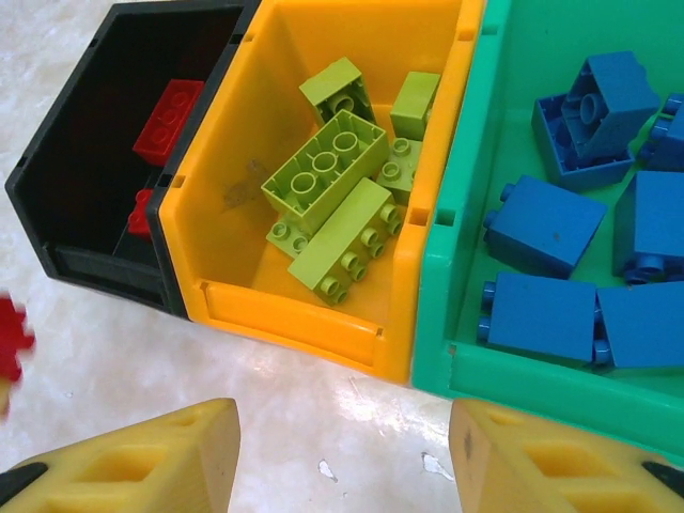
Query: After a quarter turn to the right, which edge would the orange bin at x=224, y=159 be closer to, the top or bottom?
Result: top
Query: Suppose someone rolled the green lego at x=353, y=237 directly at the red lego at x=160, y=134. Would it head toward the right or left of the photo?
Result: left
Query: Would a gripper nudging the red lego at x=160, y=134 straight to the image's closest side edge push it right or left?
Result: left
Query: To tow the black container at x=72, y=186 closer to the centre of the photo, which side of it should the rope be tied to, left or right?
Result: right
